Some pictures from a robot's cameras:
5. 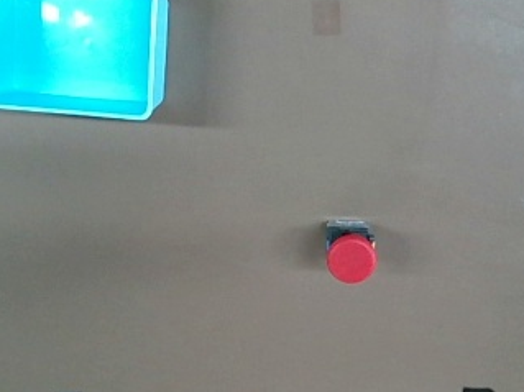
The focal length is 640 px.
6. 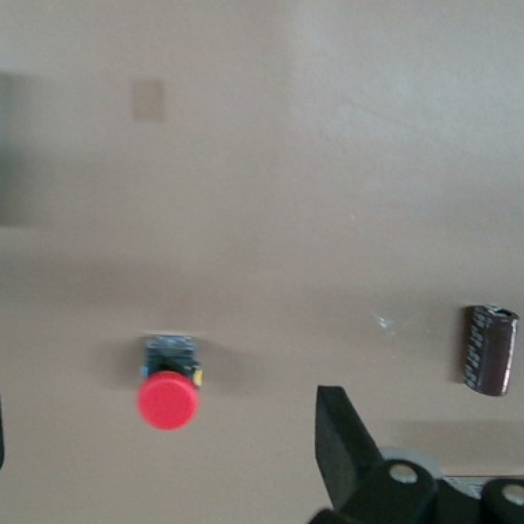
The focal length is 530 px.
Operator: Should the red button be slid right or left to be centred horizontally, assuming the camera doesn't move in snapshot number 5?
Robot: Left
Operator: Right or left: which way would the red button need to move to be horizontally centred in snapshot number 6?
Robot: Right
